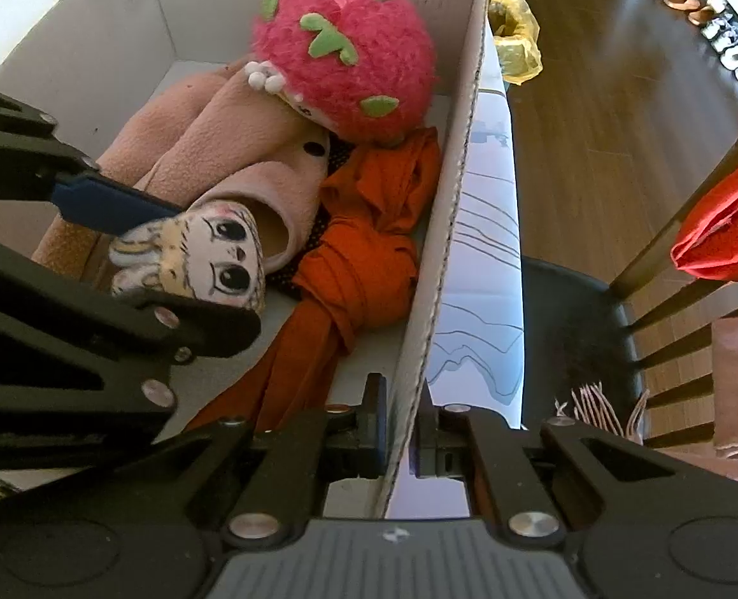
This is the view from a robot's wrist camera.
**Question:** Find the real distance, not the image one, between point (400, 2) and the pink strawberry plush at (346, 51). I need it in mm. Don't guess: give "unknown" if it isn't shown.
**Answer:** 50 millimeters.

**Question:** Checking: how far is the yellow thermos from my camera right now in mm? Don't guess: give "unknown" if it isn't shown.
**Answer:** unknown

**Question:** how far is point (624, 250) from point (390, 226) in real life
I need it in mm.
**Answer:** 1316 millimeters.

**Question:** What is the distance between the camera and point (584, 60) in mm?
**Answer:** 1664 millimeters.

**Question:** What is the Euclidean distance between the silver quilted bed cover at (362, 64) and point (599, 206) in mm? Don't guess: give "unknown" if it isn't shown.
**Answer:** unknown

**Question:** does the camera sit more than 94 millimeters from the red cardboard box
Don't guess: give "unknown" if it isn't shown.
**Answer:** unknown

